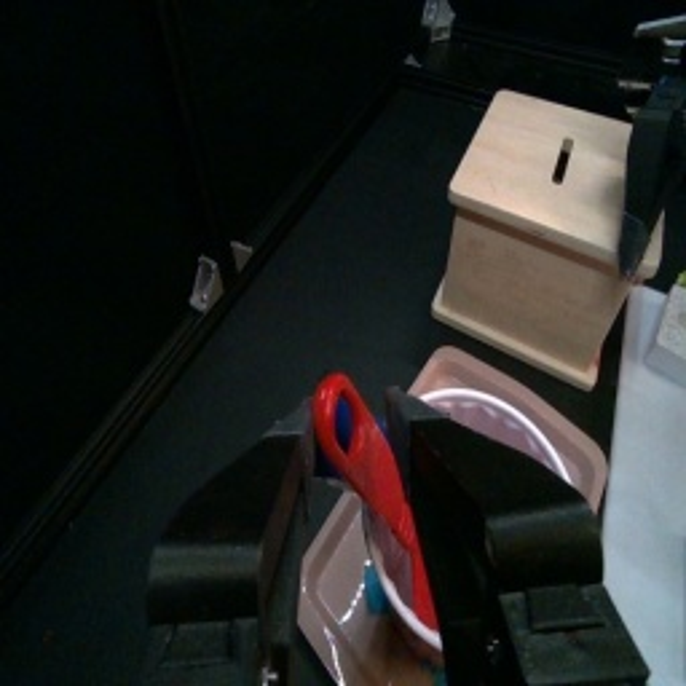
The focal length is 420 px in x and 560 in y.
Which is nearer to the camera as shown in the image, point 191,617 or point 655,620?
point 191,617

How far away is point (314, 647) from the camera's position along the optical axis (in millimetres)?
260

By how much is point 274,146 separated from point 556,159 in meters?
0.267

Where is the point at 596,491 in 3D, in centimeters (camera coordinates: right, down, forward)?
(18.0, 7.8, 29.7)

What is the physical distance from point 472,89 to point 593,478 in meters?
0.469

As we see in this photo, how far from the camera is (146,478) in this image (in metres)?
0.328

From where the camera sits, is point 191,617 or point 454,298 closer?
point 191,617

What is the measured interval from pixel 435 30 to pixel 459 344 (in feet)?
1.683

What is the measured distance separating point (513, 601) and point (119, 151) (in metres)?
0.312

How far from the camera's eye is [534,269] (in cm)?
32.5

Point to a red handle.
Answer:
(357, 443)

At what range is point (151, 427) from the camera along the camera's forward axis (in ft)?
1.147

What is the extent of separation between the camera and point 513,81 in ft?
2.071

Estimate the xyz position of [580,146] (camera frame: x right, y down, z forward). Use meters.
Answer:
(0.198, -0.125, 0.349)

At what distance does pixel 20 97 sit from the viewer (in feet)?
0.754

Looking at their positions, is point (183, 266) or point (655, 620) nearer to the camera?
point (655, 620)

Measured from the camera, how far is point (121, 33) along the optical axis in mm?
266

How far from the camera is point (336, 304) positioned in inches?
16.32
